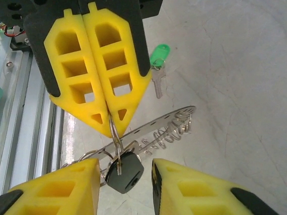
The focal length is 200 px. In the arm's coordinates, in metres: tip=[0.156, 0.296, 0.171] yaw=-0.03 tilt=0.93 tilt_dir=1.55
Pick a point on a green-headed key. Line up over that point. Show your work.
Green-headed key: pixel (159, 57)
Where the gripper would land: (129, 185)
Offset right in the image ≈ 0.052 m
Offset up in the image ≈ 0.180 m
Image right, in the arm's axes = (cos(yaw), sin(yaw)) = (cos(-0.03), sin(-0.03)) = (1.000, -0.030)
Image up, in the arm's axes = (-sin(yaw), cos(yaw)) = (0.030, 1.000)
Move = offset right × image right + offset up × image up = 0.052 × (1.000, -0.030) + 0.180 × (0.030, 1.000) = (0.057, 0.178) m
New position = tip + move = (0.156, 0.296) + (0.057, 0.178) = (0.213, 0.474) m
Distance to move = √(0.057² + 0.178²) = 0.187 m
Lined up already (within 0.02 m)? 0.187 ≥ 0.02, so no
